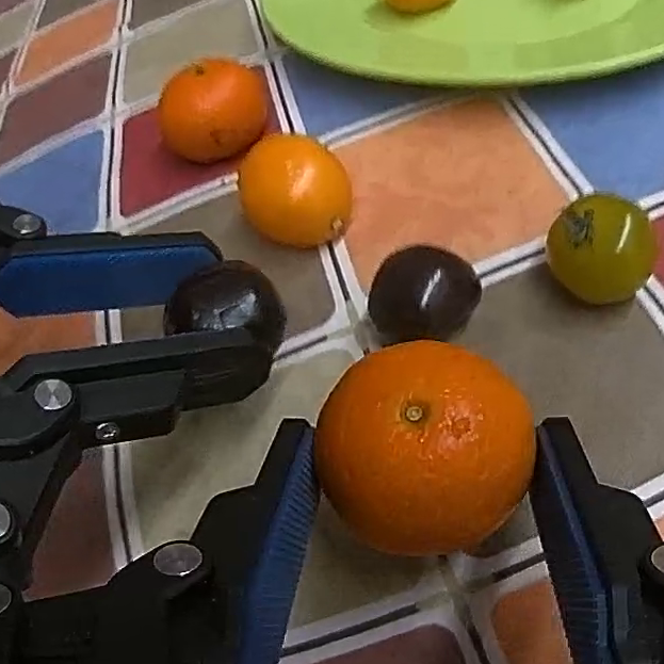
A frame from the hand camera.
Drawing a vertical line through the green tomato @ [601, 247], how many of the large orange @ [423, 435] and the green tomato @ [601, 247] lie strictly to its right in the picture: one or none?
None

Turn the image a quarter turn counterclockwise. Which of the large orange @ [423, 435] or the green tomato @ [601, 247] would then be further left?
The green tomato

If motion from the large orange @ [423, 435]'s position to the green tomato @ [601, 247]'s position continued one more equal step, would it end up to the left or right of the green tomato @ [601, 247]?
Right

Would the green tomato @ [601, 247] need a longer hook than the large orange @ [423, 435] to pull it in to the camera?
Yes

